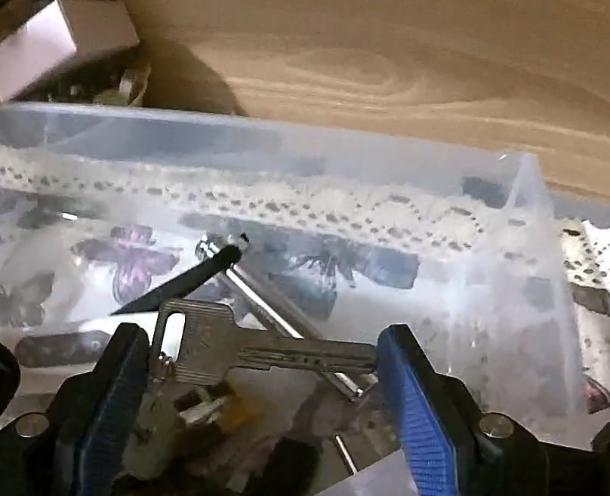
The silver key at (241, 347) vs the spot at pixel (169, 75): is the first one farther from the camera? Return a boolean. False
Q: distance between the silver key at (241, 347) and the white box at (53, 38)? 19.9 centimeters
depth from camera for the white box at (53, 38) 20.5 centimeters
Please give distance of the spot at pixel (545, 140) from the spot at pixel (35, 143). 30.4 centimeters
Say which is more distant from the camera: the spot at pixel (545, 140) or the spot at pixel (132, 308). The spot at pixel (545, 140)
How far into the scene is the spot at pixel (375, 415), counting from the camera? 16.8 centimeters
